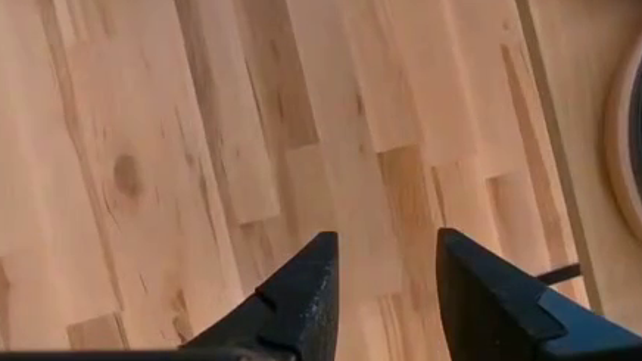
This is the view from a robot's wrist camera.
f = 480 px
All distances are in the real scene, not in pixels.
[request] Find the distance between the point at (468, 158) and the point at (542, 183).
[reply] 2.9in
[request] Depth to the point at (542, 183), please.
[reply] 16.6in
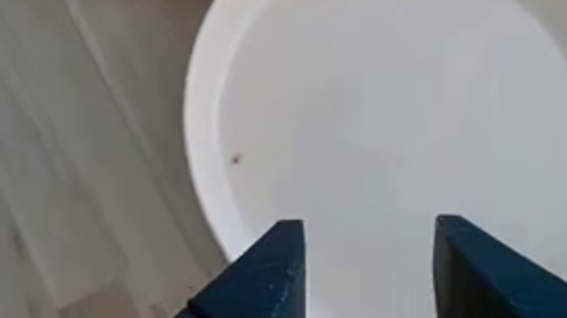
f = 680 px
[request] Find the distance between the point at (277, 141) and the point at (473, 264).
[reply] 6.8in
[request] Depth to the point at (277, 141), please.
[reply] 10.0in
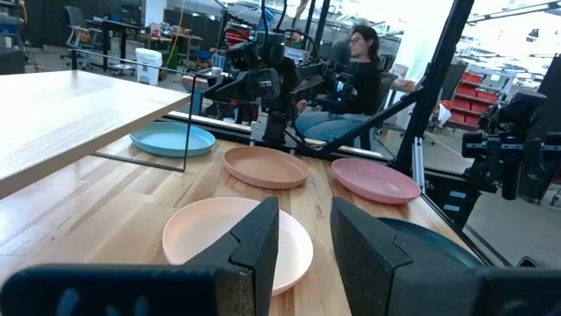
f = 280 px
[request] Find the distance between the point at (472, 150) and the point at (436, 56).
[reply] 11.1in
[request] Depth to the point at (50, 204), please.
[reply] 14.6in
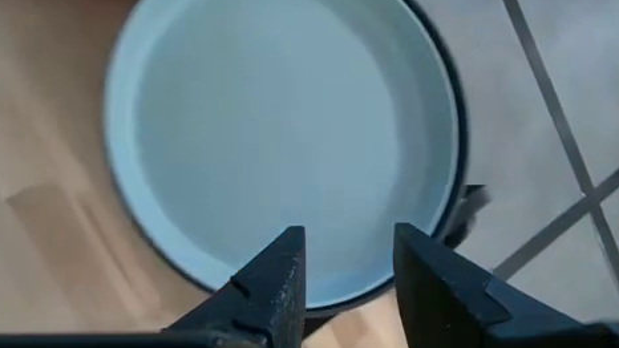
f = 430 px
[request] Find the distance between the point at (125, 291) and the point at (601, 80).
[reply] 85.4in
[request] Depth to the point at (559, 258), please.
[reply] 69.6in
